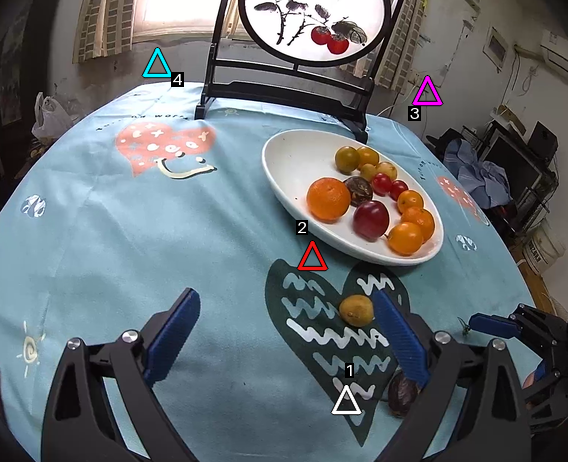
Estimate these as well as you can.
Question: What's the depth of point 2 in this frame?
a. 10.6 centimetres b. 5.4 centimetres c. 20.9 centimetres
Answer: c.

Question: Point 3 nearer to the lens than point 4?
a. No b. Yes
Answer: a.

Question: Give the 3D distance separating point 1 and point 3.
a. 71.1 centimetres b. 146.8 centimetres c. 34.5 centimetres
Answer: b.

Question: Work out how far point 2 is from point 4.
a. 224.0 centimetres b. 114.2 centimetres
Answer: b.

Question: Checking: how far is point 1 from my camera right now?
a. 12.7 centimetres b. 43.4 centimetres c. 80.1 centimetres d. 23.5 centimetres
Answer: a.

